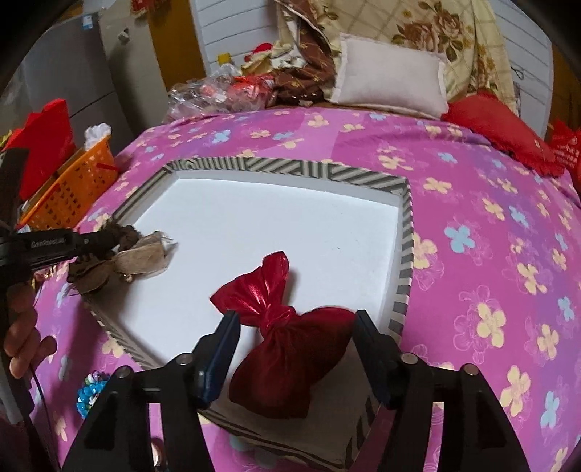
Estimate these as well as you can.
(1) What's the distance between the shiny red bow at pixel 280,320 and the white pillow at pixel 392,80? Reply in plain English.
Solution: The distance is about 31.4 inches.
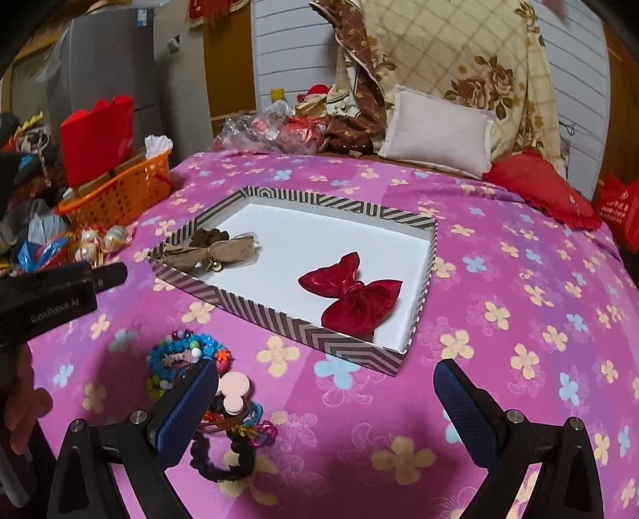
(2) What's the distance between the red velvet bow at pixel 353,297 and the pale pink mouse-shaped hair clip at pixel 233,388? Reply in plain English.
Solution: The distance is about 5.2 inches.
